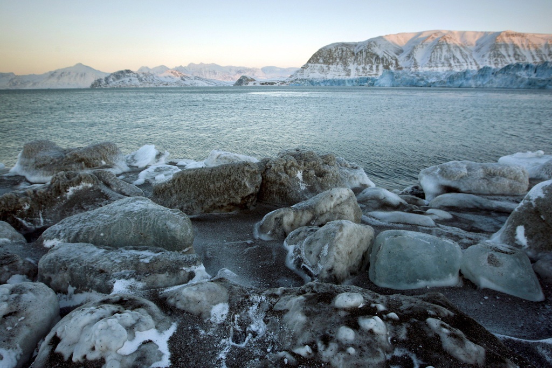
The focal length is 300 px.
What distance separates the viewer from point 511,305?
3.53 meters

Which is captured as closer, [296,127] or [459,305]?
[459,305]

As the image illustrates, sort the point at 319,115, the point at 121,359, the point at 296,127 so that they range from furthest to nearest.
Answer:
1. the point at 319,115
2. the point at 296,127
3. the point at 121,359

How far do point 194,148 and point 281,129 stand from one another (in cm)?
705

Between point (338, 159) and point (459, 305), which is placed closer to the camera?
point (459, 305)

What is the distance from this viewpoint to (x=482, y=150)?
1405 cm

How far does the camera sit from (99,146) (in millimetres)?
10031

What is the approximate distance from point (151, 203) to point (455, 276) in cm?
470

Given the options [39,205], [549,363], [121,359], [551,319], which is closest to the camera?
[121,359]

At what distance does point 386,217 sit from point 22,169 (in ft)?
35.7

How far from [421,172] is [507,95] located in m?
56.9

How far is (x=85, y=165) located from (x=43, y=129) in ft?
43.8

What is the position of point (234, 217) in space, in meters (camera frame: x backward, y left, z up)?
(-6.32, 0.88, -0.72)

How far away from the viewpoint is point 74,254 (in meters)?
3.58

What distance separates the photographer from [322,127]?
20703mm

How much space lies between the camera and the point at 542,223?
180 inches

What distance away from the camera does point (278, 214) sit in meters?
5.39

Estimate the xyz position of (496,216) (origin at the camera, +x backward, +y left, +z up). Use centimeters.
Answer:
(-691, -513, -77)

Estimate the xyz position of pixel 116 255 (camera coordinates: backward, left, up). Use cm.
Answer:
(-367, 197, -88)

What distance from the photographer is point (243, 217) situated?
635cm

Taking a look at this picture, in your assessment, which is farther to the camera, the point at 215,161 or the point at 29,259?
the point at 215,161

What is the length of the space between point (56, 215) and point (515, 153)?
52.4ft

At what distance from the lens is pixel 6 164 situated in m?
11.4
